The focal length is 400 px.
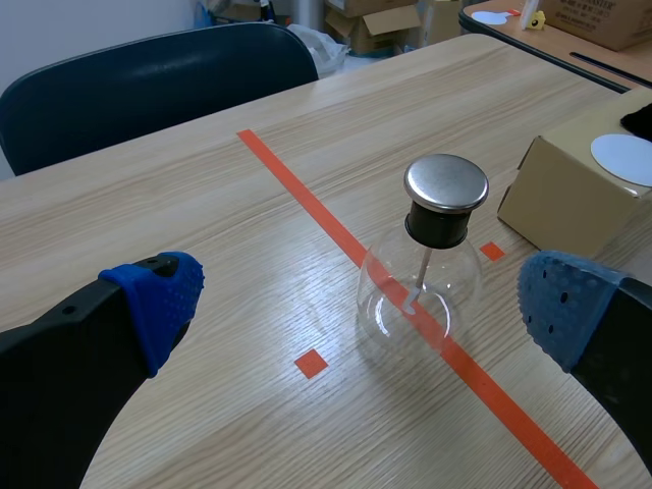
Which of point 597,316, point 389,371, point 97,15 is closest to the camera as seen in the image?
point 597,316

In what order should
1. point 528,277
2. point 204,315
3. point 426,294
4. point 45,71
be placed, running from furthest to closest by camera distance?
point 45,71
point 204,315
point 426,294
point 528,277

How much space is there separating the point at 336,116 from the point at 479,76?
262 millimetres

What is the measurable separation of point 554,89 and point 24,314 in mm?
740

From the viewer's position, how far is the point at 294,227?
415 mm

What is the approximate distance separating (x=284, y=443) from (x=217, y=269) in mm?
170

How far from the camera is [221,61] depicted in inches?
21.91

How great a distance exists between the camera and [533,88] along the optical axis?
616mm

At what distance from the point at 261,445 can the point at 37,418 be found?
24.5 cm

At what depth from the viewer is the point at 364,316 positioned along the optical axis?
1.120 ft

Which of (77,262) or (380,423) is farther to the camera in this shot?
(77,262)

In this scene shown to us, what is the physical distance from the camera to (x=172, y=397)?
301 millimetres

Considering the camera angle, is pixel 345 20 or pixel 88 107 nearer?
pixel 88 107

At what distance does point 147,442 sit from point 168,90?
17.39 inches

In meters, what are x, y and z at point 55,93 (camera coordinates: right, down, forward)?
(-0.324, -0.189, 0.468)

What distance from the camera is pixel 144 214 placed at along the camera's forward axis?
1.388 feet

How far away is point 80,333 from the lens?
0.229 feet

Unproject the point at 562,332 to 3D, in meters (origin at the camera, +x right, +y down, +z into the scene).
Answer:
(0.052, 0.018, 0.089)

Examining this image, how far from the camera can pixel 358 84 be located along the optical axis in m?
0.608

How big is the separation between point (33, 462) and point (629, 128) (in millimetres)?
459

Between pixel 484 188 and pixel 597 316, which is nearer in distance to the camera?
pixel 597 316

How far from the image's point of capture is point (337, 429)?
29.0 cm

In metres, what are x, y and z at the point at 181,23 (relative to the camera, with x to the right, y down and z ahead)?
(-0.649, -1.007, 1.739)
